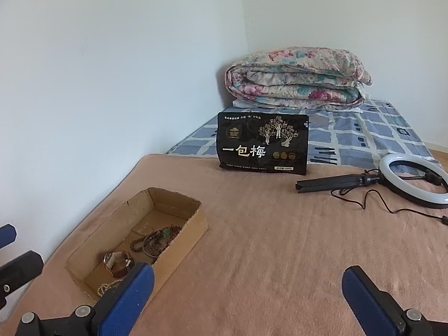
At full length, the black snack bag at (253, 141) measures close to 23.3 centimeters.
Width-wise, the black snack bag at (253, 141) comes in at 14.7 centimeters.
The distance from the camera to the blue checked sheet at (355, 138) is 75.7 centimeters.
